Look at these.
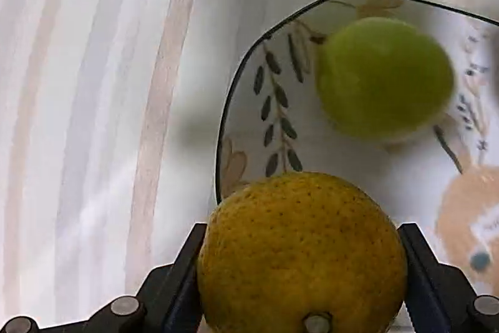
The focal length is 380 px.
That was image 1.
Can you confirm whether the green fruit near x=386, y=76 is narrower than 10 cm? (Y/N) Y.
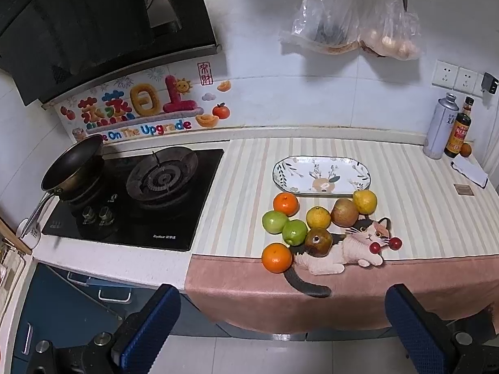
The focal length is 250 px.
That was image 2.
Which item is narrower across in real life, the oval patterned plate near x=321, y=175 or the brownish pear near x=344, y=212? The brownish pear.
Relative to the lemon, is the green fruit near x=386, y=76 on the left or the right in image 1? Right.
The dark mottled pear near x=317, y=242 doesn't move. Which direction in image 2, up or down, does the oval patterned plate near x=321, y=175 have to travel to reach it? Down.
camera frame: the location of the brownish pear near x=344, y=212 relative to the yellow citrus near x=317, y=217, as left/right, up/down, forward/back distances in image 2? Right 6.3 cm, up 1.2 cm, back 0.1 cm.
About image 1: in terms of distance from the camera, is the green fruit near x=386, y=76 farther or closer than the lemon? Farther.
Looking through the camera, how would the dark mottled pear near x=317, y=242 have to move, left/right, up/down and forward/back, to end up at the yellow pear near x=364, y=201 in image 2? Right 12.9 cm, up 8.9 cm, forward 7.5 cm.
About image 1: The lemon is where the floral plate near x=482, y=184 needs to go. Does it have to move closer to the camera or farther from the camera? Closer.
